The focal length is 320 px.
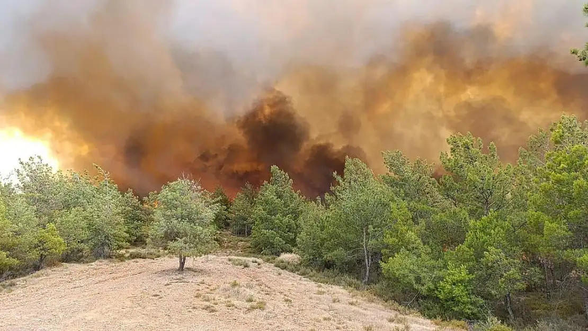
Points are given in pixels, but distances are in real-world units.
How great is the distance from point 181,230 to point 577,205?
79.3 ft

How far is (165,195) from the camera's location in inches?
950

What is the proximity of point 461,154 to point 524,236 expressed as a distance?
7.21 metres

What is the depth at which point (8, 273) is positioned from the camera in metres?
28.1

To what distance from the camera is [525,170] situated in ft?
82.6

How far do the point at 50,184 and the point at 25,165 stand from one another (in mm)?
3587

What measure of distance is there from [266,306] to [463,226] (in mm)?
15477

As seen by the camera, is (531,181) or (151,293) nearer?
(151,293)

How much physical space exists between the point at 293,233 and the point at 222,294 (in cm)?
2900

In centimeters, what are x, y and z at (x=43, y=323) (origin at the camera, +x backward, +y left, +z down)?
(-1420, 1101, 695)

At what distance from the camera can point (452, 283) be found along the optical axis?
2059 cm

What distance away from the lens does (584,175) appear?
17516 mm

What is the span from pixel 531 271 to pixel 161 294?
2215 centimetres

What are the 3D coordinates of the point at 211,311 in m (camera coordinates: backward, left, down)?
(-15.72, 4.03, 7.08)

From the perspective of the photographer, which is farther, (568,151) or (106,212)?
(106,212)

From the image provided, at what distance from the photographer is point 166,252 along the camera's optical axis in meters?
40.7

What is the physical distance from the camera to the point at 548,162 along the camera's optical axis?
1877 cm

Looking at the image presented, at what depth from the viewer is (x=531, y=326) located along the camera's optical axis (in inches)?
712

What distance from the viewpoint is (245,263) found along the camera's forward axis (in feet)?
106

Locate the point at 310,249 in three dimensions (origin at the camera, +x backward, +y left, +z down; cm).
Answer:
(-3606, -180, 939)

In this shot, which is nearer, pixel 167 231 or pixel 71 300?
pixel 71 300

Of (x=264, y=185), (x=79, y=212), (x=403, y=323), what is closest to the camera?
(x=403, y=323)

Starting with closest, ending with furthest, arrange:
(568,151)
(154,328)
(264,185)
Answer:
(154,328) < (568,151) < (264,185)
